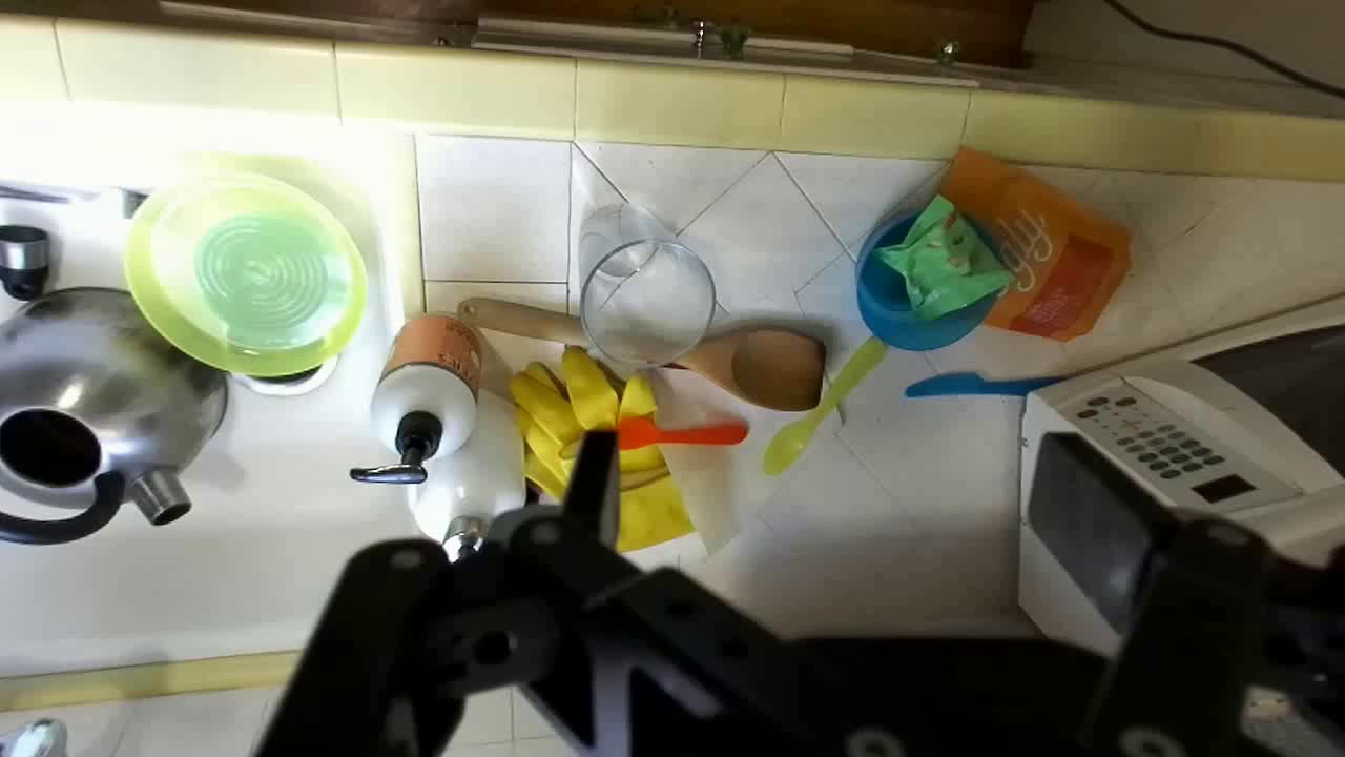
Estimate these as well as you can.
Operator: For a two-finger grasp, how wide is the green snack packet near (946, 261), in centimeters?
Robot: 7.2 cm
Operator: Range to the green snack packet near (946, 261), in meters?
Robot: 0.605 m
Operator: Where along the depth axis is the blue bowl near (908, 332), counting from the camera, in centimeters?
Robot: 65.1 cm
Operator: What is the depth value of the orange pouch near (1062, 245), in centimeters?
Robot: 64.6 cm
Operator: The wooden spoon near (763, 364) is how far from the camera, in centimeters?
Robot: 65.8 cm
